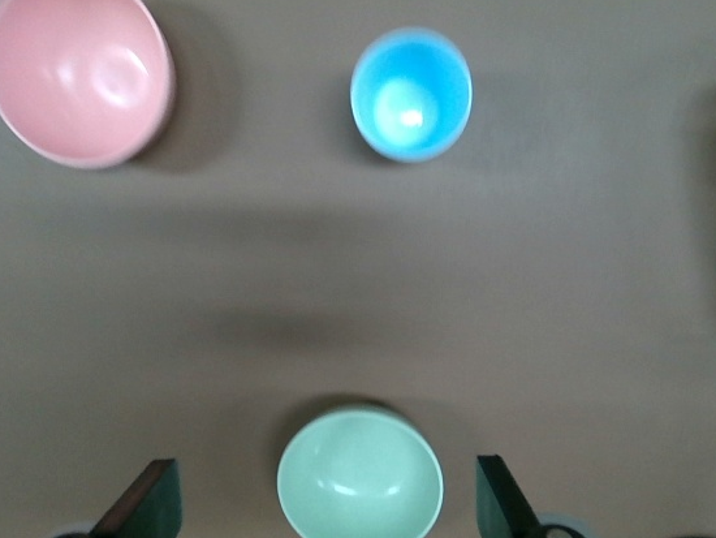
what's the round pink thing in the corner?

a pink bowl

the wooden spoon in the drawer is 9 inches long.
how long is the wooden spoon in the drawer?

9 inches

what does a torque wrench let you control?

it lets you control how tightly a bolt or nut is turned.

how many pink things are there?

there's one pink thing.

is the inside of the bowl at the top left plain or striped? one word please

plain

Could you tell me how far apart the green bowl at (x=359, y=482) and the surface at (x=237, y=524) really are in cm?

13.3 centimetres

